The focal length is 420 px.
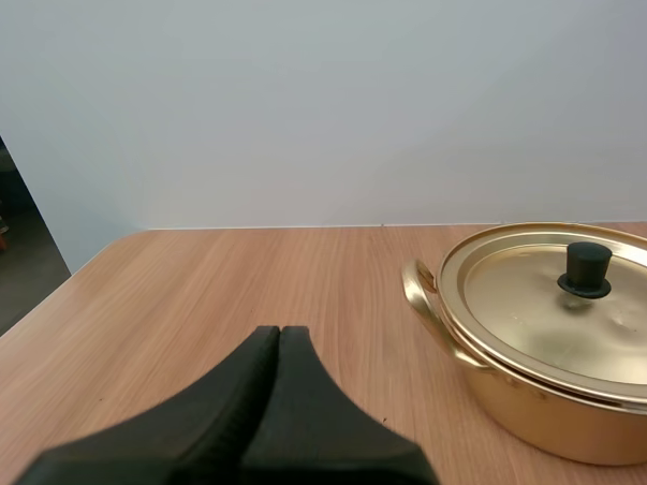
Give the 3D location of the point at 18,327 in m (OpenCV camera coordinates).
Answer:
(-0.281, 0.079, 0.384)

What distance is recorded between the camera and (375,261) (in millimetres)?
434

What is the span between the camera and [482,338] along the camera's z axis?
22.2 centimetres

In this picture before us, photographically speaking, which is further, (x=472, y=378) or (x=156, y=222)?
(x=156, y=222)

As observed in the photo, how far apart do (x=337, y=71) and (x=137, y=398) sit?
347 millimetres

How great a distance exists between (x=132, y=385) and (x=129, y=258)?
0.716 feet

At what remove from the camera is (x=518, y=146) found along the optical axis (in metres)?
0.438

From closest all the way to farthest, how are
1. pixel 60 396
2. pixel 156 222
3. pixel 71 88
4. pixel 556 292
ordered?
pixel 556 292 < pixel 60 396 < pixel 71 88 < pixel 156 222

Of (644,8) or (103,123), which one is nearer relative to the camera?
(644,8)

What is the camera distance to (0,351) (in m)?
0.357

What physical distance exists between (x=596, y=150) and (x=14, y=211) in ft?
9.004

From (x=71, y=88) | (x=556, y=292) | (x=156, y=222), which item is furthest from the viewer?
(x=156, y=222)

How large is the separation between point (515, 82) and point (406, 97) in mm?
108

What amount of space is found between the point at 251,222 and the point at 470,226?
0.265 meters

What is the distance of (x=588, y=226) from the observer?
0.302 metres

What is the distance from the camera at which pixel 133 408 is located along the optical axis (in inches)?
11.40

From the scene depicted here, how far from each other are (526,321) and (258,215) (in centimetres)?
35.9

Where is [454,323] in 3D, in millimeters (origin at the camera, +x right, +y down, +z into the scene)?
(74, 46, 237)

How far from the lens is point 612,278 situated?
250 mm

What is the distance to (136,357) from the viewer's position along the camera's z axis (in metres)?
0.335

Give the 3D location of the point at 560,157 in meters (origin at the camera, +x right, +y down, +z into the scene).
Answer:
(0.252, -0.091, 0.438)

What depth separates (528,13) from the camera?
1.240ft

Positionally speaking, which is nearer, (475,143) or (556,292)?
(556,292)
